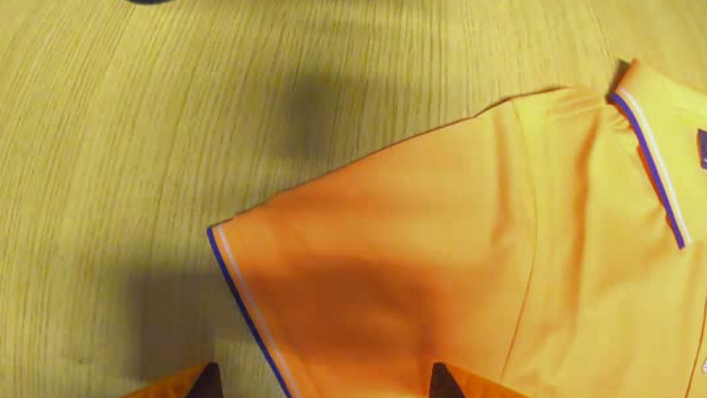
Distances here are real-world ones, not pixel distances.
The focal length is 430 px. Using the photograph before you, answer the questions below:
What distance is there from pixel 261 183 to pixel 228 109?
4.4 cm

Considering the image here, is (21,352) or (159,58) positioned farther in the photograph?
(159,58)

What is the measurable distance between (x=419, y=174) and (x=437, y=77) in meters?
0.061

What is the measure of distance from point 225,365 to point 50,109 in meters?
0.166

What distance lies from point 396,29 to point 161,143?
5.33 inches

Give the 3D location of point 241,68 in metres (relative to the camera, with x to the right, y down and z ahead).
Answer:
(-0.053, -0.071, 0.187)

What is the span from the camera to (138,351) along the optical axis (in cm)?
14.9

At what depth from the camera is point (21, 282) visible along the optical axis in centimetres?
14.5

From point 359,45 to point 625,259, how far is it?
0.186 metres

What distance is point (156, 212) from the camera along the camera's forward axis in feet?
0.539

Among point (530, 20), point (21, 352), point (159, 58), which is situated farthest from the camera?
point (530, 20)

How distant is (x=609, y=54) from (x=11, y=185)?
361 millimetres

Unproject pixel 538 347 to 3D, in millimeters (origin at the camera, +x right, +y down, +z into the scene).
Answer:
(84, 75, 164)

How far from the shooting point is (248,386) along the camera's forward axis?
15.1 cm

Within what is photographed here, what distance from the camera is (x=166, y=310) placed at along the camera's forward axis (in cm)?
15.5

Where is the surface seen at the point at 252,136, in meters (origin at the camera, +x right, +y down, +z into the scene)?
(-0.045, -0.031, 0.179)

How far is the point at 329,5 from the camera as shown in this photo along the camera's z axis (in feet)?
0.666

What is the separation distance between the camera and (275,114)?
183mm

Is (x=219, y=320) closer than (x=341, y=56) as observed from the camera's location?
Yes

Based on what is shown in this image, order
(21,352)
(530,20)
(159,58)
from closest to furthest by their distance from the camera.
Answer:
(21,352) < (159,58) < (530,20)

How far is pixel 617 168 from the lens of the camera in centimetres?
19.7

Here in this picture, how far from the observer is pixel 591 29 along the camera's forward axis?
229 mm

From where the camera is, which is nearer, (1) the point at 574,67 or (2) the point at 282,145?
(2) the point at 282,145
